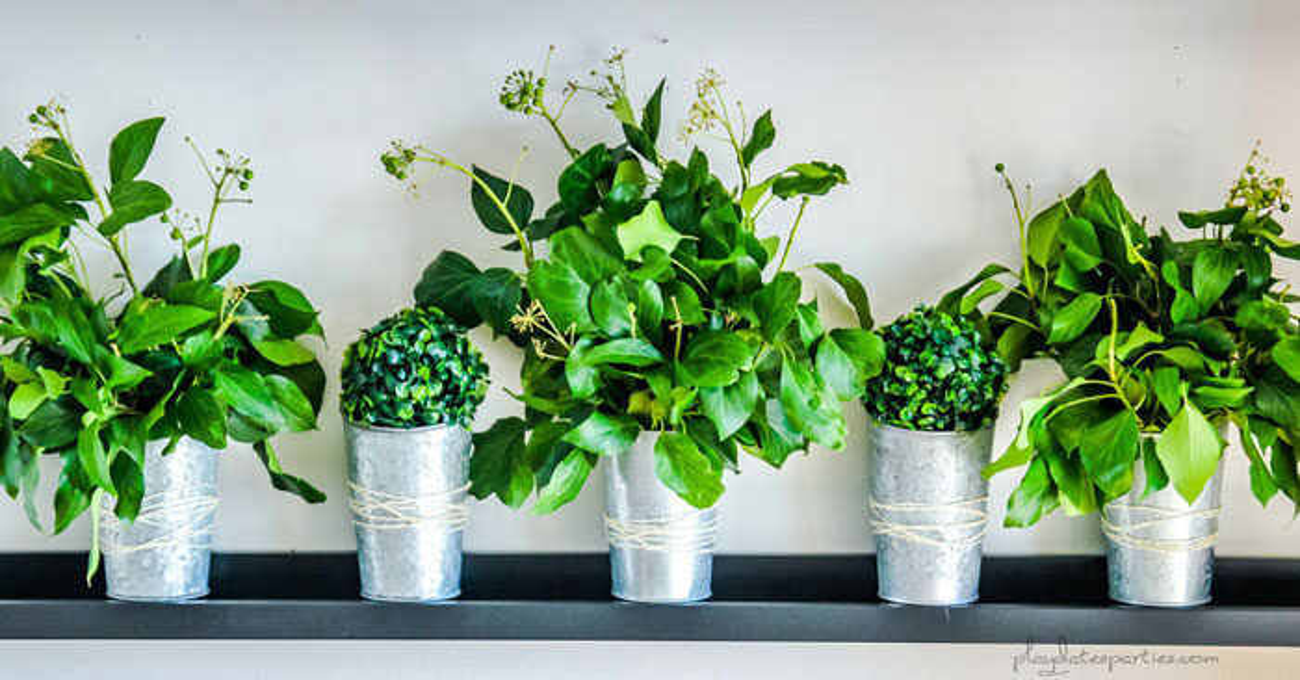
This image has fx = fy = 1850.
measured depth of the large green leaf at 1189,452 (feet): 4.2
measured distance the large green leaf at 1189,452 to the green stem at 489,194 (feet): 1.8
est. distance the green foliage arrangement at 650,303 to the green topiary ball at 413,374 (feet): 0.6
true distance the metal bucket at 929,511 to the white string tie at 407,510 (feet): 1.2
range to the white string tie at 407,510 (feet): 4.4
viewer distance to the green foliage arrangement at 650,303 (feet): 4.1
